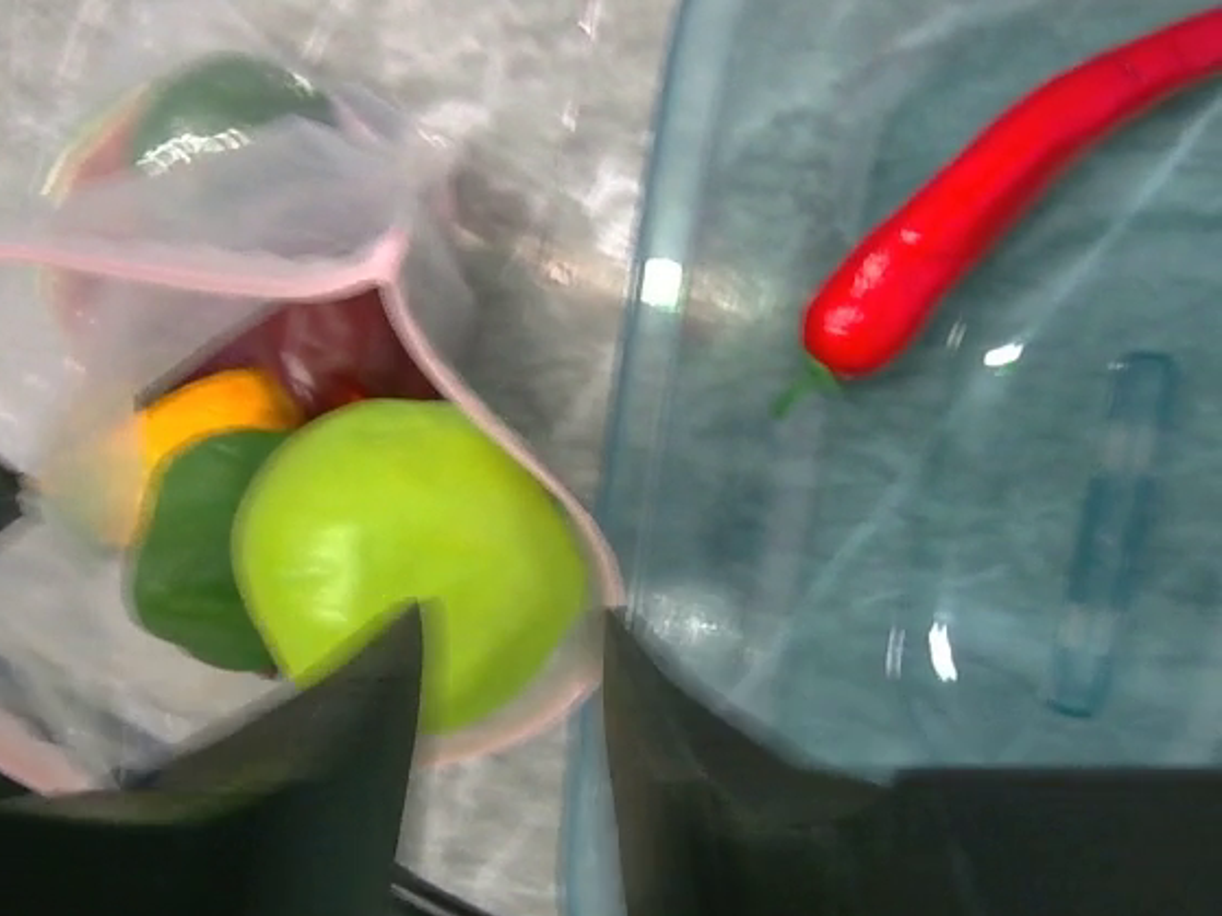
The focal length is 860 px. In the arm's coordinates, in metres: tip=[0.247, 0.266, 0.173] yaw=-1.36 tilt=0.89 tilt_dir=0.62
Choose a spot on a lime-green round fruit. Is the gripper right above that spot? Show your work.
Lime-green round fruit: pixel (388, 503)
Going straight down, the gripper lands at: (743, 539)
Error right in the picture ≈ -0.035 m
Error up in the picture ≈ 0.020 m
Picture right, in the arm's axes = (cos(yaw), sin(yaw)) = (cos(-1.36), sin(-1.36)) = (0.209, -0.978)
Picture up, in the arm's axes = (-sin(yaw), cos(yaw)) = (0.978, 0.209)
Move = error right * picture right + error up * picture up = -0.035 * (0.209, -0.978) + 0.020 * (0.978, 0.209) = (0.012, 0.038) m
Target = tip + move = (0.247, 0.266) + (0.012, 0.038) = (0.259, 0.304) m
Length of the move = sqrt(0.012^2 + 0.038^2) = 0.040 m
Lined up (within 0.02 m)? 0.040 >= 0.02, so no
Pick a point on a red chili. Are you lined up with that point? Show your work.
Red chili: pixel (888, 285)
Going straight down, the gripper lands at: (743, 539)
Error right in the picture ≈ 0.047 m
Error up in the picture ≈ 0.077 m
Picture right, in the arm's axes = (cos(yaw), sin(yaw)) = (cos(-1.36), sin(-1.36)) = (0.209, -0.978)
Picture up, in the arm's axes = (-sin(yaw), cos(yaw)) = (0.978, 0.209)
Move = error right * picture right + error up * picture up = 0.047 * (0.209, -0.978) + 0.077 * (0.978, 0.209) = (0.085, -0.030) m
Target = tip + move = (0.247, 0.266) + (0.085, -0.030) = (0.332, 0.236) m
Length of the move = sqrt(0.085^2 + (-0.030)^2) = 0.090 m
Lined up (within 0.02 m)? 0.090 >= 0.02, so no
